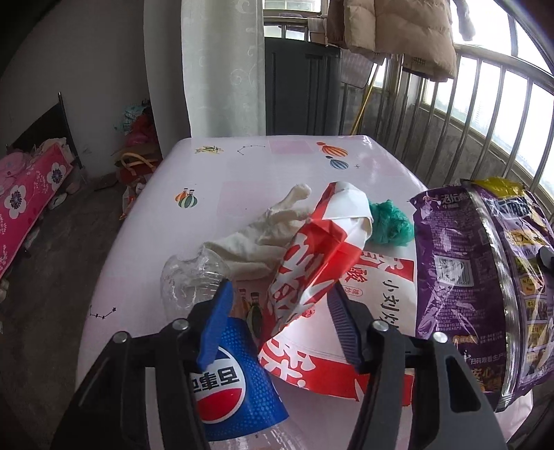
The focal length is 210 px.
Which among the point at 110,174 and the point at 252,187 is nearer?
the point at 252,187

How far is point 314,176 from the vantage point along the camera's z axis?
386mm

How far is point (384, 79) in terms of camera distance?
3.760 feet

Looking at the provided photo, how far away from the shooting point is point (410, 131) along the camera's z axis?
110.7 centimetres

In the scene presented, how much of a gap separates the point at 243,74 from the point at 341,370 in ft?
3.01

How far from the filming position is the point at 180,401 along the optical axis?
0.04 m

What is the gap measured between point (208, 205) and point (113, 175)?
1.88 meters

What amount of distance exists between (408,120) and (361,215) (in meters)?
1.53

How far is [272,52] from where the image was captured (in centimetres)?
66.0

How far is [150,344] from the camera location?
6.4 cm

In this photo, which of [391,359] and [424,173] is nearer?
[391,359]

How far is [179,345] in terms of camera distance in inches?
2.55

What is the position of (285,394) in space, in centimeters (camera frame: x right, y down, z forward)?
(0.7, 13.5, 14.2)

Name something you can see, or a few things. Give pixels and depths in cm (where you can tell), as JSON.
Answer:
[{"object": "green wad", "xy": [391, 225], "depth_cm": 22.3}, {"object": "white glove", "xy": [263, 235]}, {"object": "Pepsi bottle", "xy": [225, 384], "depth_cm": 8.7}, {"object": "flat red-and-white bag", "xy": [381, 287]}, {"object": "red-and-white wrapper", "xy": [305, 263], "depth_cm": 10.0}, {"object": "pink table", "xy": [194, 194], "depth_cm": 34.2}]

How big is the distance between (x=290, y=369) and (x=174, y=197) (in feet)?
1.07

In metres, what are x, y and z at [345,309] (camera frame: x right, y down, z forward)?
(0.030, 0.034, 0.088)

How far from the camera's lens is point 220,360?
0.10 metres
